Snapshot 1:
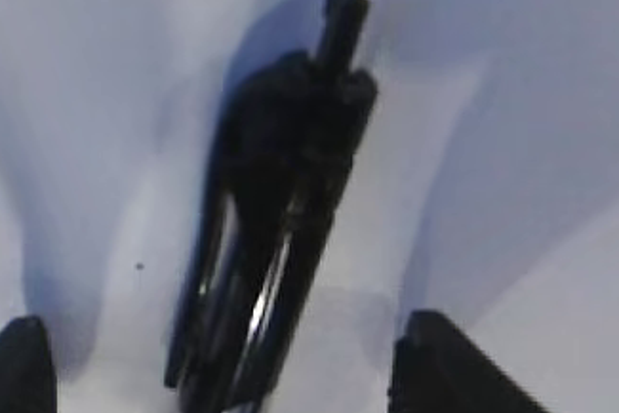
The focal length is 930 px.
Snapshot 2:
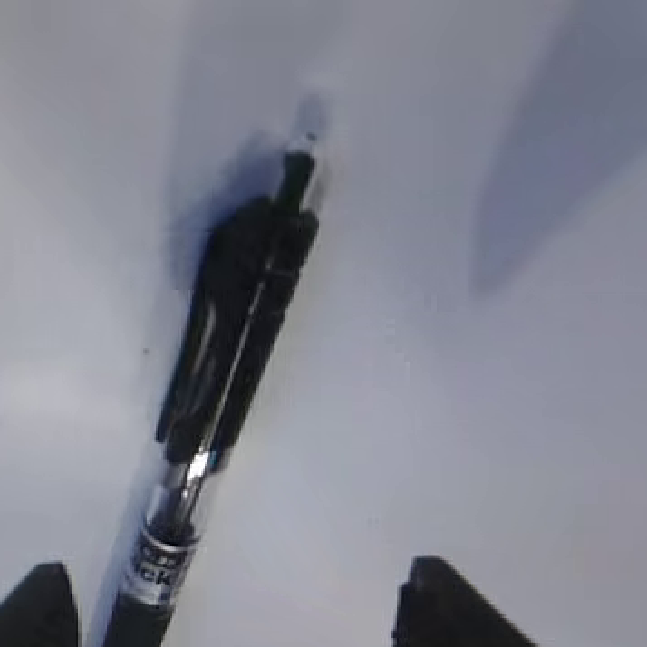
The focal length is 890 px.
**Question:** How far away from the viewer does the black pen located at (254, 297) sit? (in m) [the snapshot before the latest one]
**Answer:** 0.112 m

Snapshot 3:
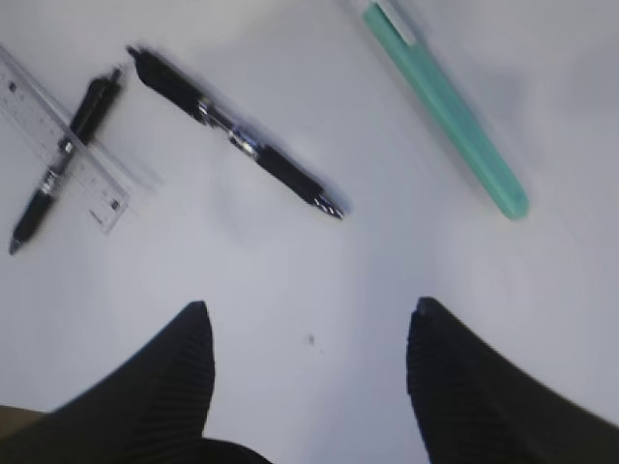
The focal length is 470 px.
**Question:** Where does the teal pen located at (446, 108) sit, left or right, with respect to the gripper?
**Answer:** right

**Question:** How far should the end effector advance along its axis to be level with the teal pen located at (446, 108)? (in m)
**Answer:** 0.117 m

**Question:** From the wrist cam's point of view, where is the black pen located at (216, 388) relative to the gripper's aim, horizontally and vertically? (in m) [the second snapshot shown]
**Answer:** 0.002 m to the left and 0.012 m up

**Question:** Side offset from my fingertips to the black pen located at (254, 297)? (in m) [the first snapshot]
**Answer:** 0.004 m to the right

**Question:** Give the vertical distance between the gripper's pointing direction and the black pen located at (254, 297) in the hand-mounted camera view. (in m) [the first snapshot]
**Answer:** 0.010 m up

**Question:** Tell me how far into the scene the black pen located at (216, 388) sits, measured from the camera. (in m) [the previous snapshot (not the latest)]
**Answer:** 0.151 m

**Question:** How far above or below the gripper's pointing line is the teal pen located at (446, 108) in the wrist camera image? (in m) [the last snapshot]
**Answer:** 0.027 m up

